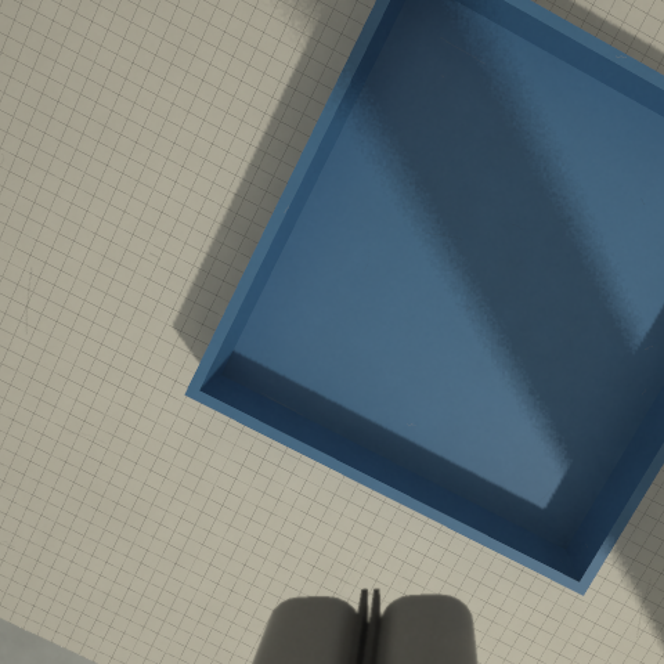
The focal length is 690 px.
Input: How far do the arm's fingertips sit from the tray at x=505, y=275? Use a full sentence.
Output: Distance from the claw tips to the tray at x=505, y=275 is estimated at 25.0 cm.
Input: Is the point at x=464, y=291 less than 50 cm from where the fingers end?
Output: Yes.
